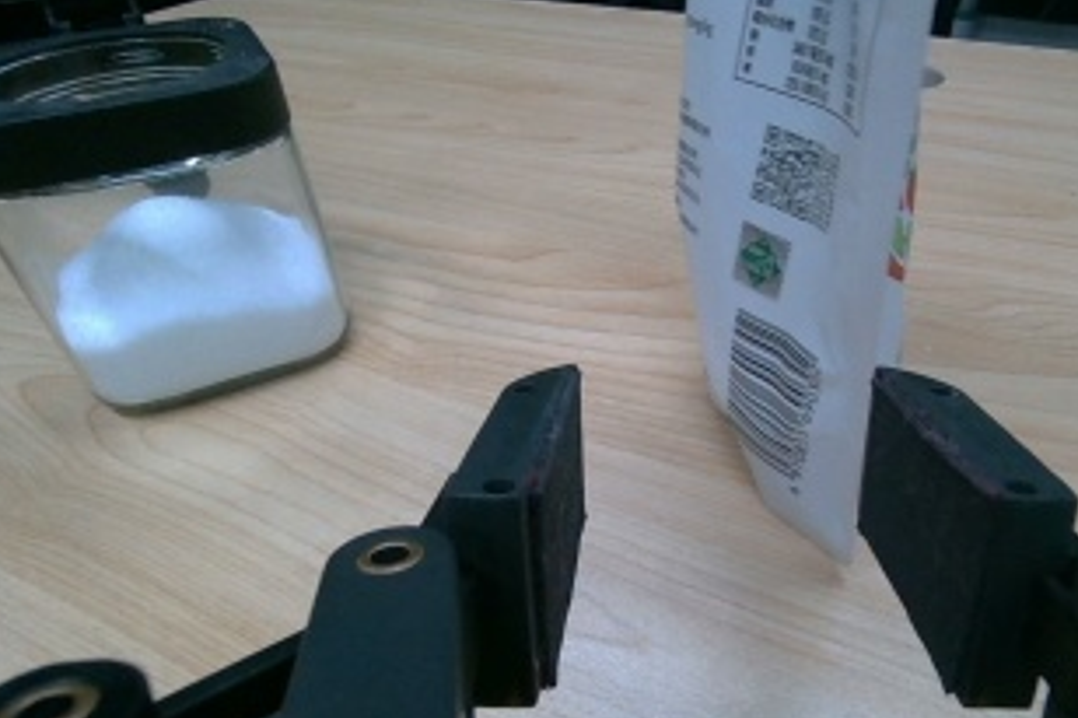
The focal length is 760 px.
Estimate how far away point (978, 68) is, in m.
0.429
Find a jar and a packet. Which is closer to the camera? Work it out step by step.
Jar: pixel (110, 138), depth ≈ 16.5 cm
Packet: pixel (806, 50), depth ≈ 12.5 cm
Comparison: 12.5 < 16.5
Answer: packet
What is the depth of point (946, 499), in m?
0.079
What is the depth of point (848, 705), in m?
0.141
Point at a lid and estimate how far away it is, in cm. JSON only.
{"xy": [78, 106], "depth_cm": 16.1}
